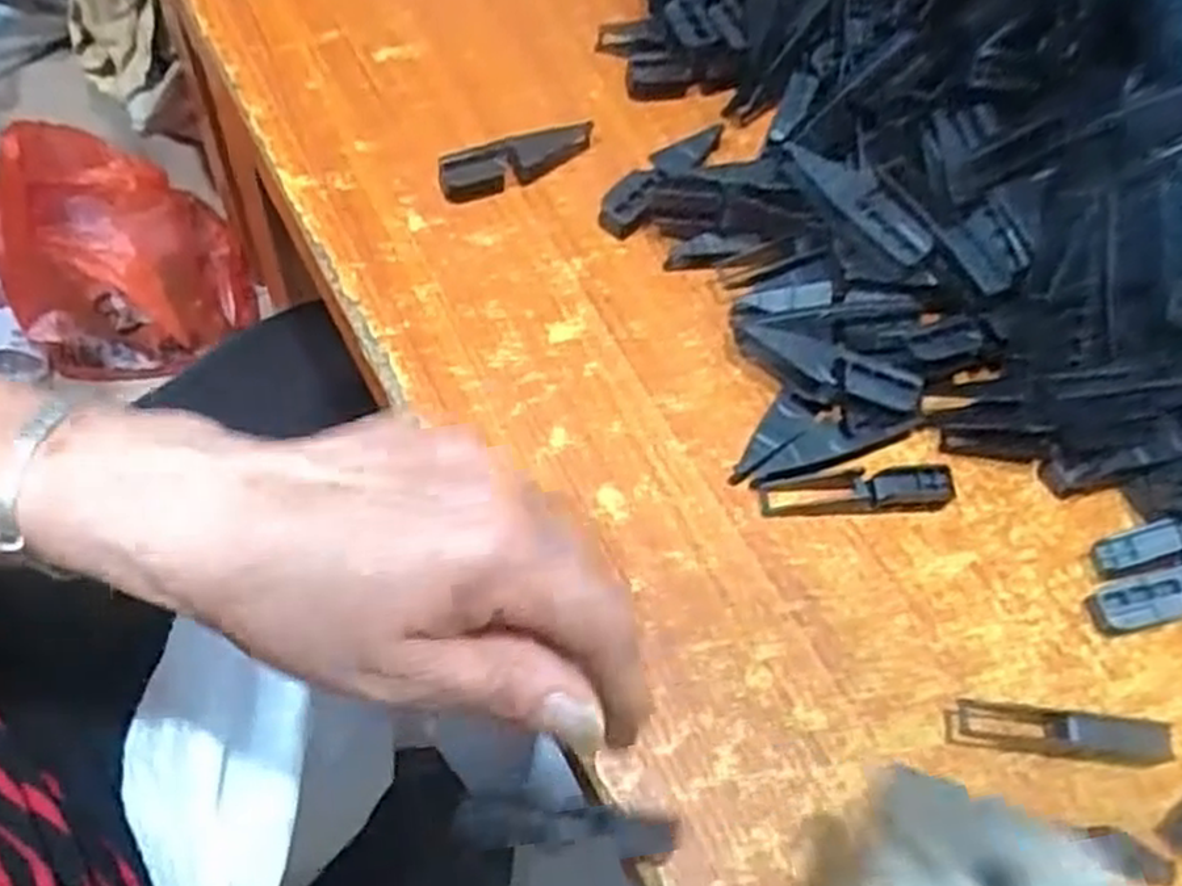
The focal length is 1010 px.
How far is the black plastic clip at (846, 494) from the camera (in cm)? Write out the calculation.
Edges: (758, 496), (955, 489)
Actual span ≈ 7.1 cm
Apparent span = √((955 - 758)² + (496 - 489)²) = 197 px
Depth = focal length · actual span / apparent span = 1010 · 7.1 / 197 = 36.4 cm
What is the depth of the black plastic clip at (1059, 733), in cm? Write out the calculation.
Edges: (945, 722), (1173, 746)
Actual span ≈ 7.5 cm
Apparent span = √((1173 - 945)² + (746 - 722)²) = 229 px
Depth = focal length · actual span / apparent span = 1010 · 7.5 / 229 = 33.1 cm
